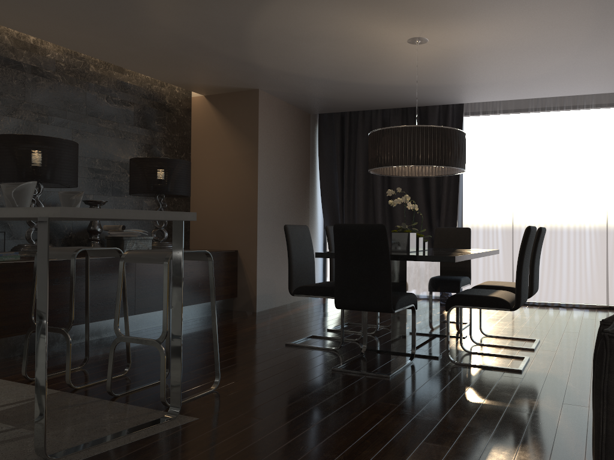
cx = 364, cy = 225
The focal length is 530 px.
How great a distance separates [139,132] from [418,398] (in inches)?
168

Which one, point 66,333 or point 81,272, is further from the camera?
point 81,272

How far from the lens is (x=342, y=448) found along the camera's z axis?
222 centimetres

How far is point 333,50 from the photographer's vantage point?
4.61 metres

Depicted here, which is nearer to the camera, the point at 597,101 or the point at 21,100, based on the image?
the point at 21,100

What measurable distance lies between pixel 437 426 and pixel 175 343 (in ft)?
4.35

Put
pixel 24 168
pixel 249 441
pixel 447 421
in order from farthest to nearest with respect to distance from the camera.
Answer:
pixel 24 168, pixel 447 421, pixel 249 441

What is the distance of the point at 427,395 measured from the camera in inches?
116

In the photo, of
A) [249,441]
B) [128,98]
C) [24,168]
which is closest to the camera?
[249,441]

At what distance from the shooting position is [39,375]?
2058 mm

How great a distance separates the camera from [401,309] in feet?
11.4

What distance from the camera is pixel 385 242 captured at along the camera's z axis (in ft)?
10.8

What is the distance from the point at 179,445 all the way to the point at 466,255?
2220mm

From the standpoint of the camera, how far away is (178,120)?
20.0 feet

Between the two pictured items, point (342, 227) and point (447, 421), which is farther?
point (342, 227)

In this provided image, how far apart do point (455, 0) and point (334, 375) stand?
8.63 ft

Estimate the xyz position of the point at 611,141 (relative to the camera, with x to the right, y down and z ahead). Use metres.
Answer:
(2.97, -1.00, 6.35)

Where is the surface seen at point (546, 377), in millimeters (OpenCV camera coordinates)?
(1155, 971, 3359)

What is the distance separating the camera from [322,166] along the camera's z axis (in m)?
7.41

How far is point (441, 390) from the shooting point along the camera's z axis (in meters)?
3.05

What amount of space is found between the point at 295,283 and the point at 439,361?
1.30 metres

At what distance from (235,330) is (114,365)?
1376 millimetres

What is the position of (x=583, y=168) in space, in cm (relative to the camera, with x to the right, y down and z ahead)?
(268, -70, 647)
